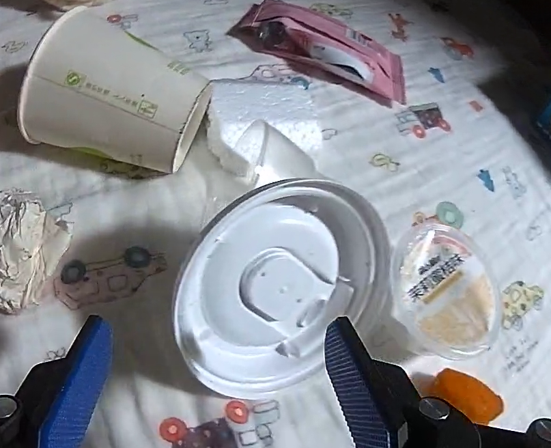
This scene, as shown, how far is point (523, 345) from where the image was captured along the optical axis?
0.219 metres

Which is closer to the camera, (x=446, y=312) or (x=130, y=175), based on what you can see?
(x=446, y=312)

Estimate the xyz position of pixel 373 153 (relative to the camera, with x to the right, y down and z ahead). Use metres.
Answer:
(0.064, -0.045, 0.264)

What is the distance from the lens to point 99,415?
15.2 cm

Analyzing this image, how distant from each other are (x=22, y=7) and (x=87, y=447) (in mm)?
326

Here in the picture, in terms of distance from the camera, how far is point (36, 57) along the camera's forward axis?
164 mm

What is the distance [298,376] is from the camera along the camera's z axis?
0.182 m

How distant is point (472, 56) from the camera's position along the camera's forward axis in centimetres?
37.2

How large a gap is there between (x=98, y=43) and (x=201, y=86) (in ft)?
0.182

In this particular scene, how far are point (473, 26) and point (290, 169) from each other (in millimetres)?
384

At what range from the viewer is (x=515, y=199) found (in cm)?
27.9

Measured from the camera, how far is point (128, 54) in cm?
17.9

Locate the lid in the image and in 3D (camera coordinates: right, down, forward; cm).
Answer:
[278,282], at (0.1, 2.3, 16.7)

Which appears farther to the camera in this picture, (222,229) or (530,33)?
(530,33)

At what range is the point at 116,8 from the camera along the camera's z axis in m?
0.285

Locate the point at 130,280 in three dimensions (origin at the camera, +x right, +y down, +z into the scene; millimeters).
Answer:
(-66, 26, 184)

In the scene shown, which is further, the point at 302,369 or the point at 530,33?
the point at 530,33

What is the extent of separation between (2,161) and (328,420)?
0.216 m
